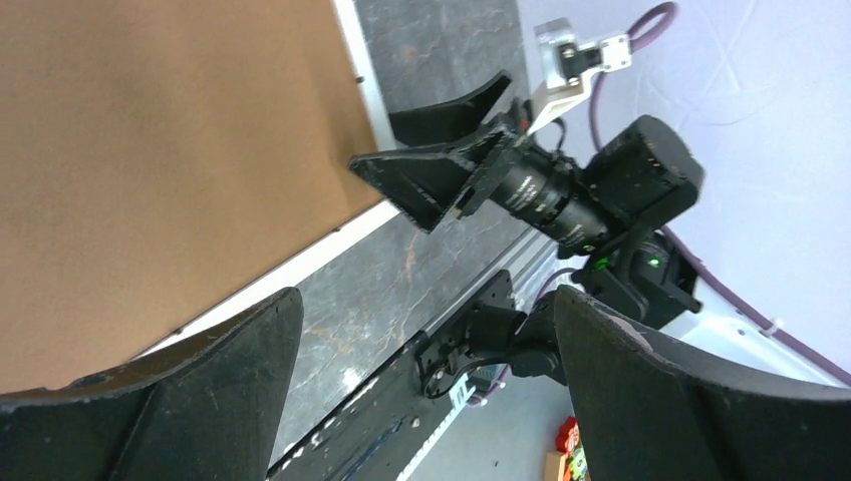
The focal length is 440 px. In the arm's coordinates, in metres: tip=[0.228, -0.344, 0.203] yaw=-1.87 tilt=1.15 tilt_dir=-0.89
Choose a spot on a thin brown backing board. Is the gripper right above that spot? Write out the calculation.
Thin brown backing board: pixel (185, 125)
Spot straight below the gripper: (200, 270)
Gap right in the picture ≈ -0.009 m
Gap up in the picture ≈ 0.084 m
Picture right, in the arm's axes = (cos(yaw), sin(yaw)) = (cos(-1.87), sin(-1.87)) = (-0.295, -0.956)
Picture up, in the arm's axes = (-sin(yaw), cos(yaw)) = (0.956, -0.295)
Move = gap right * picture right + gap up * picture up = -0.009 * (-0.295, -0.956) + 0.084 * (0.956, -0.295) = (0.083, -0.016) m
New position = tip + move = (0.228, -0.344) + (0.083, -0.016) = (0.311, -0.360) m
Distance to move = sqrt(0.083^2 + (-0.016)^2) = 0.085 m
Lined up (within 0.02 m)? 0.085 >= 0.02, so no
